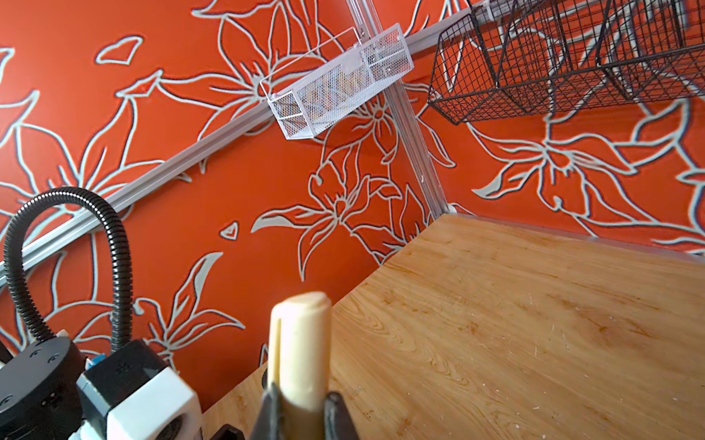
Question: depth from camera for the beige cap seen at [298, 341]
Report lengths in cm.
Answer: I'd say 8.3 centimeters.

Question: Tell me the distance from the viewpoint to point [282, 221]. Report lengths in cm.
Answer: It's about 76.0 centimeters away.

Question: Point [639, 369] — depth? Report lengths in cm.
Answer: It's about 45.3 centimeters away.

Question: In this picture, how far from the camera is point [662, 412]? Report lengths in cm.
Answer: 41.0 centimeters or so.

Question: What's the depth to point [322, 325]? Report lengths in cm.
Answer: Estimated at 8.4 centimeters.

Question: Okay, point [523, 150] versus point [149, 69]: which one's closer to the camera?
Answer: Point [149, 69] is closest.

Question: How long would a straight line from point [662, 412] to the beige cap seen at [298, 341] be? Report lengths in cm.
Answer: Straight line: 48.5 centimeters.

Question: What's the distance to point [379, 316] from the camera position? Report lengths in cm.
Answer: Roughly 70.2 centimeters from the viewpoint.

